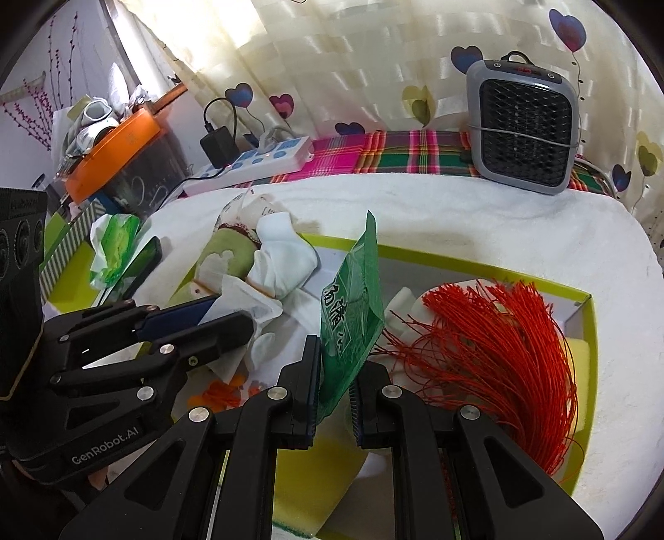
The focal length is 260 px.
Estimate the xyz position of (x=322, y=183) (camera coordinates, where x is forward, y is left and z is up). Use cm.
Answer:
(28.2, 0.9, 11.0)

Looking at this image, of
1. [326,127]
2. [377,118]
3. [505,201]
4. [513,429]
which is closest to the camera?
[513,429]

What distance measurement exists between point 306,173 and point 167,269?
0.220 m

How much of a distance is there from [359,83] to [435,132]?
0.133 m

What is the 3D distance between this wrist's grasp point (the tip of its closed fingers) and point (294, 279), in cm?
5.8

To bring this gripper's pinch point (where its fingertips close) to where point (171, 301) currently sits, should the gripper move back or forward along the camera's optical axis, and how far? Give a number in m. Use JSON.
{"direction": "forward", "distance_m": 0.033}

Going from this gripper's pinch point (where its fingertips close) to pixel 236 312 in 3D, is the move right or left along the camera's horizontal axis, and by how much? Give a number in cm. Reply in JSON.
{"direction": "left", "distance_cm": 5.3}

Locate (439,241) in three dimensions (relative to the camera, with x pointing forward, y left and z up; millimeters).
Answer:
(183, -84, 28)

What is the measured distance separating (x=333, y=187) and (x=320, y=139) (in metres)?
0.179

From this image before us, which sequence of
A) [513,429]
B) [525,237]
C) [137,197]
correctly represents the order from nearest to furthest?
[513,429], [525,237], [137,197]

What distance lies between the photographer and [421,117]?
12.08 inches

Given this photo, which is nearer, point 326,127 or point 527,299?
point 527,299

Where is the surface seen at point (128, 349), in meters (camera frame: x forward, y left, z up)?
(0.205, 0.219, -0.078)

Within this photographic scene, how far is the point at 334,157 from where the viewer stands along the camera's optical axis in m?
0.334

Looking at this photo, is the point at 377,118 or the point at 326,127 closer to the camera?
the point at 377,118

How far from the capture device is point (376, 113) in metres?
0.324

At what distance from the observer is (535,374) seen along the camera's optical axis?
2.53 inches

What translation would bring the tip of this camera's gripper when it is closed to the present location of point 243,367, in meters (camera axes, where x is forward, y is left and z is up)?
(0.017, 0.055, -0.019)

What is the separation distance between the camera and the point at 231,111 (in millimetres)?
336

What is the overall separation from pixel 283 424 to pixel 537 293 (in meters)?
0.122

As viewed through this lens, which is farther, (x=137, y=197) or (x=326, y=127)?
(x=137, y=197)

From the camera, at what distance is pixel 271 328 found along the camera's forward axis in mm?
167

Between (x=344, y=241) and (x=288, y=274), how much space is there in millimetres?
42

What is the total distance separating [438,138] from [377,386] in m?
0.351

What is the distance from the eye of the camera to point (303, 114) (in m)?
0.361

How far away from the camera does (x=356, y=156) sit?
12.57 inches

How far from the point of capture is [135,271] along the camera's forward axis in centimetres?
27.1
